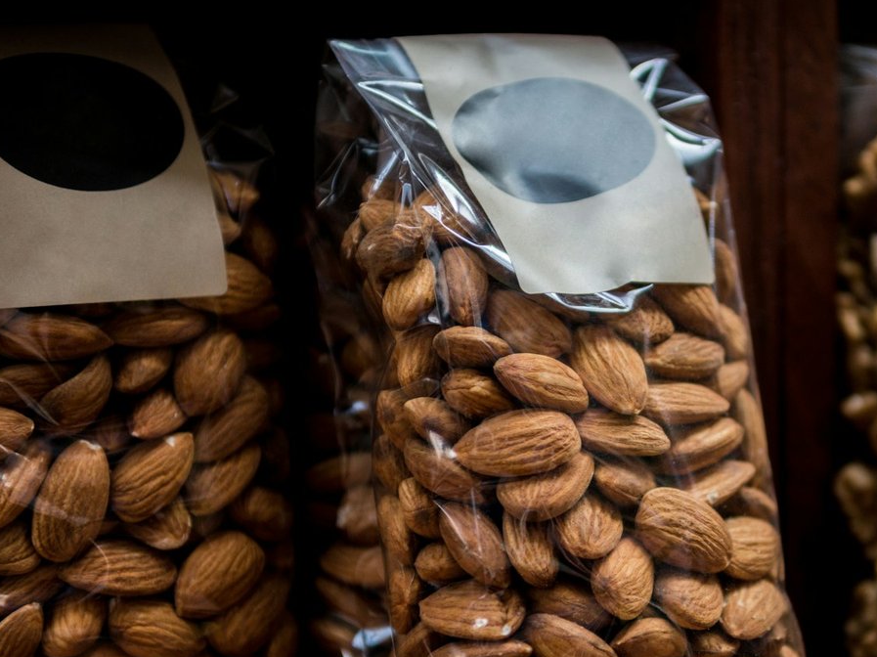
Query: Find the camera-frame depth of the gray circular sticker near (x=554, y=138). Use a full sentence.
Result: Looking through the camera, the gray circular sticker near (x=554, y=138) is about 0.325 m away.
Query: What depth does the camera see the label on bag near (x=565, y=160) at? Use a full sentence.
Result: The distance between the lens and the label on bag near (x=565, y=160) is 0.323 m.
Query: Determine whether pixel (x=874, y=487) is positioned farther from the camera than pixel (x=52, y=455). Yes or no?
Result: Yes.
